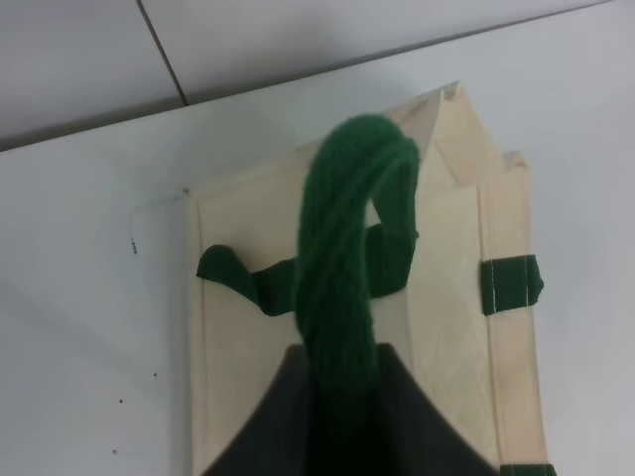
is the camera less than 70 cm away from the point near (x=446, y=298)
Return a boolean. true
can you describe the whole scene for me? a flat beige item with dark green strips or patches lies on a pale, plain surface. a long, curved dark green object is in front of it, blurring into darkness toward the bottom. along the top there's a grey-white area with a dark seam.
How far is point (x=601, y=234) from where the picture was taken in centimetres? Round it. 52
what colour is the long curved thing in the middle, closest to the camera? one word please green
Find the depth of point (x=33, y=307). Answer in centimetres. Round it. 50
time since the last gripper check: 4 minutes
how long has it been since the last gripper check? it's been 4 minutes since the last gripper check.
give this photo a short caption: dark green shape over beige item
